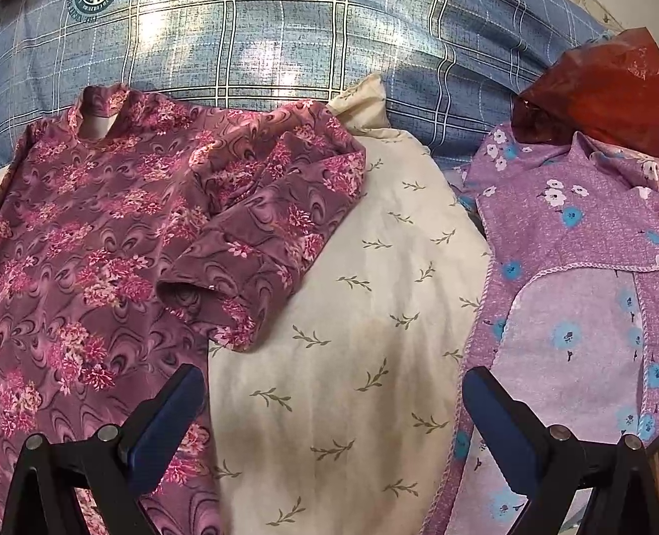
Query: How far is the big blue plaid quilt at (276, 33) from where the picture was taken? Not visible? Then just say 'n/a'.
Result: 31.4 centimeters
